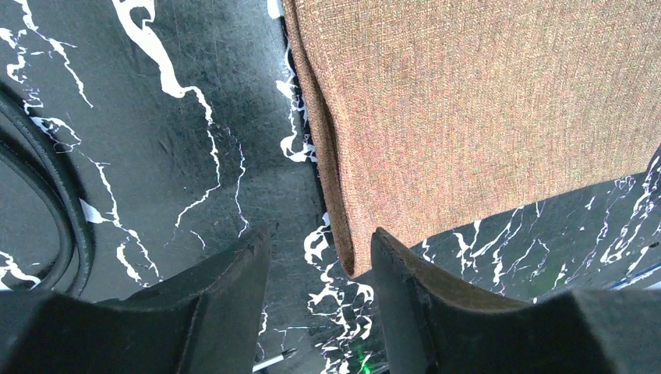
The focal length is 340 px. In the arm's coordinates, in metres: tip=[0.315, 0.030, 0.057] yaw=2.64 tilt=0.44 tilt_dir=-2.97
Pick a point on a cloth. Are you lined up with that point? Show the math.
Cloth: at (482, 100)
Where the gripper would land: (292, 180)
Offset right in the image ≈ 0.115 m
Offset up in the image ≈ 0.031 m
Image right, in the arm's axes = (cos(yaw), sin(yaw)) = (cos(2.64), sin(2.64)) = (-0.877, 0.481)
Image up, in the arm's axes = (-sin(yaw), cos(yaw)) = (-0.481, -0.877)
Move = offset right × image right + offset up × image up = 0.115 × (-0.877, 0.481) + 0.031 × (-0.481, -0.877) = (-0.116, 0.028) m
Target = tip + move = (0.315, 0.030) + (-0.116, 0.028) = (0.199, 0.058) m
Length of the move = √((-0.116)² + 0.028²) = 0.119 m
Lined up (within 0.02 m)? 0.119 ≥ 0.02, so no
